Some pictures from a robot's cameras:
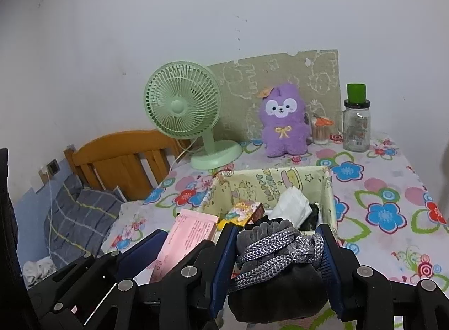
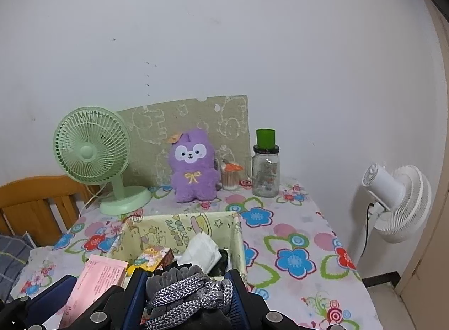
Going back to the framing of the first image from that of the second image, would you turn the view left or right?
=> Left
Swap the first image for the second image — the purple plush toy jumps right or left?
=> Left
